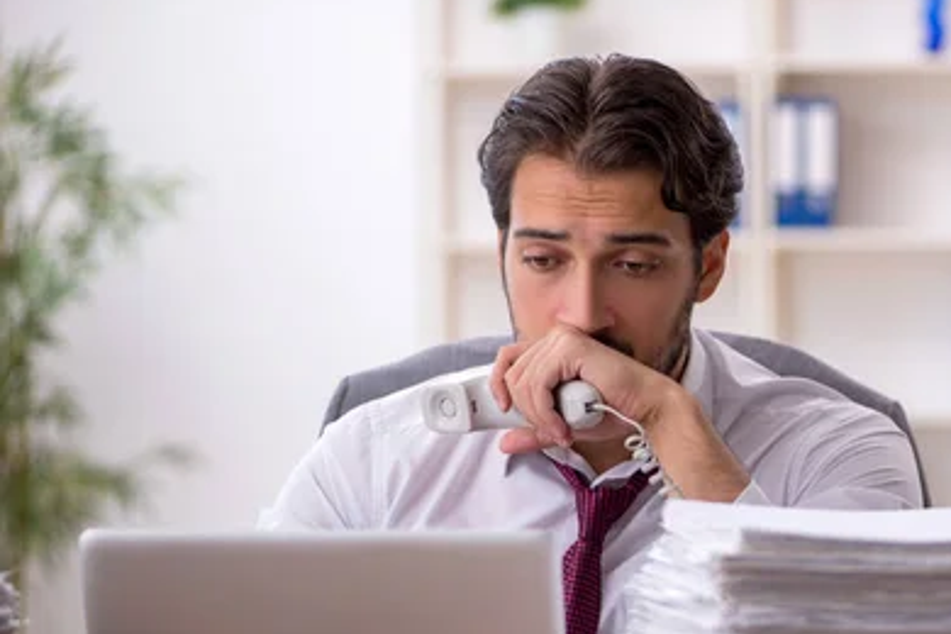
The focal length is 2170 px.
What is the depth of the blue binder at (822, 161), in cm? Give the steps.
Endpoints: (820, 98), (819, 225)
Real size ≈ 26.6 cm
Apparent size = sqrt((820 - 819)^2 + (225 - 98)^2) = 127 px
Distance from the camera = focal length * real size / apparent size = 2170 * 26.6 / 127 = 454.5 cm
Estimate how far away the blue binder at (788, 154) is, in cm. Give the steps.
Endpoints: (787, 97), (785, 225)
Real size ≈ 26.8 cm
Apparent size = sqrt((787 - 785)^2 + (225 - 97)^2) = 128 px
Distance from the camera = focal length * real size / apparent size = 2170 * 26.8 / 128 = 454.3 cm
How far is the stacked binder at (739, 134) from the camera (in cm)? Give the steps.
Endpoints: (726, 98), (741, 228)
Real size ≈ 27.2 cm
Apparent size = sqrt((741 - 726)^2 + (228 - 98)^2) = 131 px
Distance from the camera = focal length * real size / apparent size = 2170 * 27.2 / 131 = 450.6 cm
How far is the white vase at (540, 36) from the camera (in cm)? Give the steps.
Endpoints: (514, 29), (569, 30)
Real size ≈ 11.6 cm
Apparent size = sqrt((569 - 514)^2 + (30 - 29)^2) = 55 px
Distance from the camera = focal length * real size / apparent size = 2170 * 11.6 / 55 = 457.7 cm
